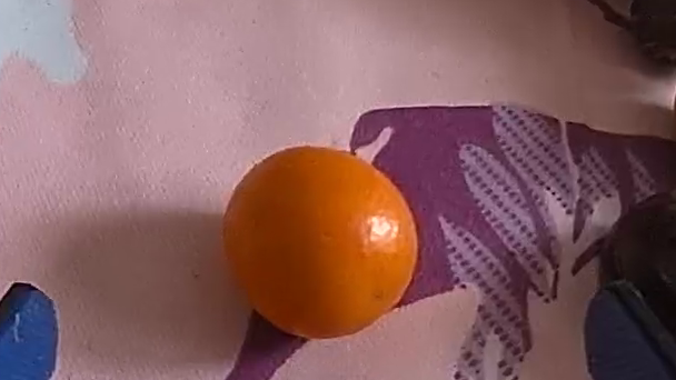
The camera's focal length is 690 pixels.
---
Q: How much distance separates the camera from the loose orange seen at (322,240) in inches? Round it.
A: The loose orange seen at (322,240) sits about 5 in away.
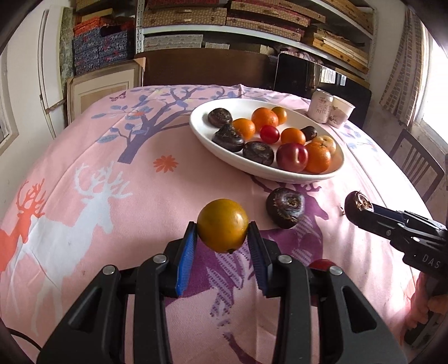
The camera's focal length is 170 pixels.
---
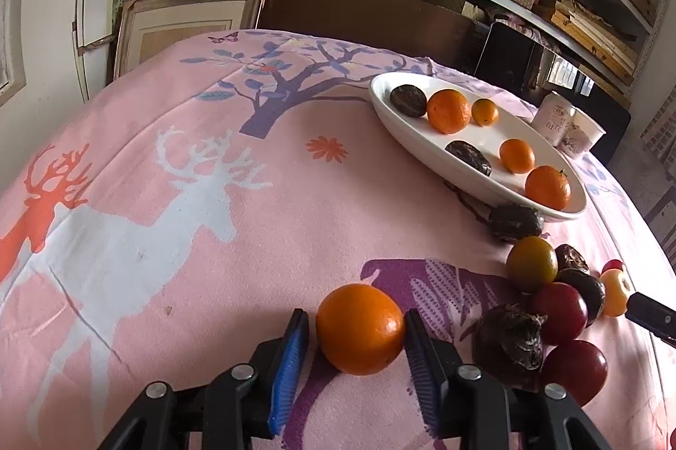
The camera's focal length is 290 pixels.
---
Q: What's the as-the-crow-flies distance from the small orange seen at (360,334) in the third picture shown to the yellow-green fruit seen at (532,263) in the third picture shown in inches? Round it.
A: Around 5 in, point to point.
